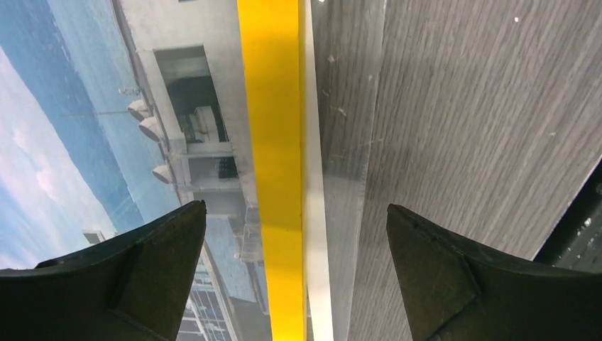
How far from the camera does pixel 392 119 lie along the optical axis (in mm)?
137

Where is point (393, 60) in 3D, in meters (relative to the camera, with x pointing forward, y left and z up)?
(0.125, -0.038, 0.046)

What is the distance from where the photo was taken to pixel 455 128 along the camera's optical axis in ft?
0.45

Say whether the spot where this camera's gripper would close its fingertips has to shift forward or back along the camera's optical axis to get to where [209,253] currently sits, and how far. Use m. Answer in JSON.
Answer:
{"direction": "forward", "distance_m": 0.042}

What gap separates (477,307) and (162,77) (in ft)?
0.47

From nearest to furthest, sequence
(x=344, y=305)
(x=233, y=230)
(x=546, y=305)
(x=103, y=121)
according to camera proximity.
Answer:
(x=546, y=305), (x=103, y=121), (x=233, y=230), (x=344, y=305)

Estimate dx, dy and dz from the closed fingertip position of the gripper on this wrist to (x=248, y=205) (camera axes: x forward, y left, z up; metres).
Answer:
(0.020, 0.027, 0.000)

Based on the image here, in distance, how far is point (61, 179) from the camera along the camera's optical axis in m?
0.17

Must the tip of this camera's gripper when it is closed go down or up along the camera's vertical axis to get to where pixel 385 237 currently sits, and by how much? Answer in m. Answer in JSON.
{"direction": "down", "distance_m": 0.019}

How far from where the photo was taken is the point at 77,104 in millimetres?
146

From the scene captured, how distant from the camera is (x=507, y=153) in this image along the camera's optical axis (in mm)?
139

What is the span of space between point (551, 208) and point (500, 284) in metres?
0.12

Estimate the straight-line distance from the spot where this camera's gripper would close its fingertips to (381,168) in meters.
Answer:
0.05

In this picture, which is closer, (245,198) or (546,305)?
(546,305)

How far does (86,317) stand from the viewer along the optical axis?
0.220ft

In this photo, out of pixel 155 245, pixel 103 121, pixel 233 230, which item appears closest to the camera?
pixel 155 245

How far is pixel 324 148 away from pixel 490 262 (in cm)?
8.8

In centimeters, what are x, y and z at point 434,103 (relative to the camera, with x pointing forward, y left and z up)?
(13.1, -5.8, 3.0)

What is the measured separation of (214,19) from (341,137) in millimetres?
74

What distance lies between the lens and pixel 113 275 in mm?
77

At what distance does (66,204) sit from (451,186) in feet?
0.71

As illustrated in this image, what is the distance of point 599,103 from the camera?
0.12m

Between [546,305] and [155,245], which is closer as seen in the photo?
[546,305]

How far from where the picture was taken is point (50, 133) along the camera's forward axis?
0.16 metres

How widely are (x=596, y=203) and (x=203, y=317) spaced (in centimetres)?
24.9

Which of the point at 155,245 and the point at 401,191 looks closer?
the point at 155,245

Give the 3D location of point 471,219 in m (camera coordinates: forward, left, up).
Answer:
(0.159, -0.089, -0.025)
